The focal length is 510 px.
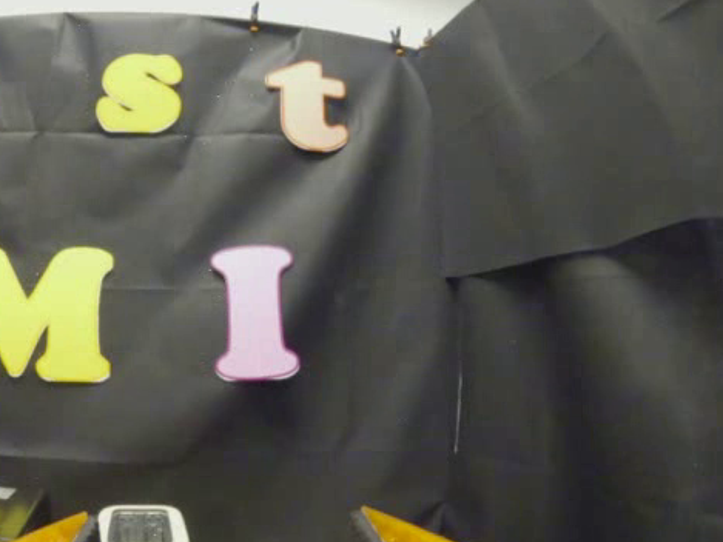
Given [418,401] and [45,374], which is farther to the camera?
[418,401]

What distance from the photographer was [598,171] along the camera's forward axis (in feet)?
2.62

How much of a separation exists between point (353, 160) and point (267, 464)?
2.552 feet

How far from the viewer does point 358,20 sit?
141.0 cm

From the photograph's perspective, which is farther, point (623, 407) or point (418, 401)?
point (418, 401)

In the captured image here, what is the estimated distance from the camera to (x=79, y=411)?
0.78m

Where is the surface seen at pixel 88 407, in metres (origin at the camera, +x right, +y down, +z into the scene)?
(-0.498, 0.288, 0.785)

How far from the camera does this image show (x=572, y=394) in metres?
0.81

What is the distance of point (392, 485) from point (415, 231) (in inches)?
25.62

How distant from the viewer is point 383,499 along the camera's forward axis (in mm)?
982

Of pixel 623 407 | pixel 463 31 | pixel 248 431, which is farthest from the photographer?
pixel 463 31

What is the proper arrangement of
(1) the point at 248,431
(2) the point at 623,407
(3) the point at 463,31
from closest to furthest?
(2) the point at 623,407 < (1) the point at 248,431 < (3) the point at 463,31

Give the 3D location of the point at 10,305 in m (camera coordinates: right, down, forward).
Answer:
(-0.659, 0.062, 0.766)

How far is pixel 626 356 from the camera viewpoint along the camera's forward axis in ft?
2.36

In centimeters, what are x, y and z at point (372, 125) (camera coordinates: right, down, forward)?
(4.5, -40.3, 118.3)

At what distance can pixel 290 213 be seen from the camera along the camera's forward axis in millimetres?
1053

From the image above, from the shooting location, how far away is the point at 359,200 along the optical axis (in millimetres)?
1115

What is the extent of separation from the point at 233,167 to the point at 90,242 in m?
0.35

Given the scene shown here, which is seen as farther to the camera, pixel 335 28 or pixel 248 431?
pixel 335 28

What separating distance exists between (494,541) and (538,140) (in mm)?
898

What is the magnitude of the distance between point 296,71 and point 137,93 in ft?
1.31

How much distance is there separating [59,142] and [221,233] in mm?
423

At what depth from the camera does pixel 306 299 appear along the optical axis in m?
1.01
